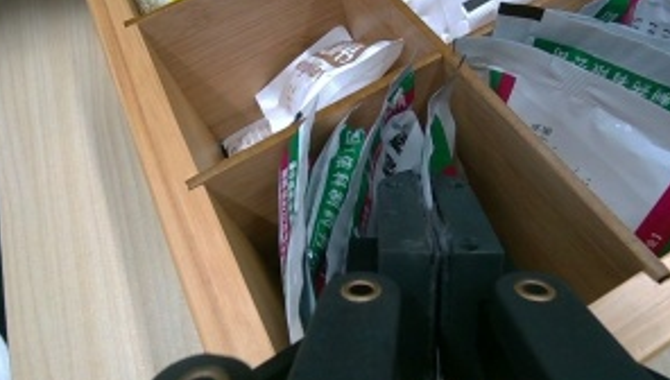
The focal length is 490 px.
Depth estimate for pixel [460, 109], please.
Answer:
The depth is 12.4 cm.
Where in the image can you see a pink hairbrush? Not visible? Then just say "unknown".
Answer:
unknown
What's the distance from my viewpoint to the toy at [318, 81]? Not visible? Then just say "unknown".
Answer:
unknown
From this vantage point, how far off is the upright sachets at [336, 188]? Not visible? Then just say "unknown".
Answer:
I'd estimate 10.7 cm.
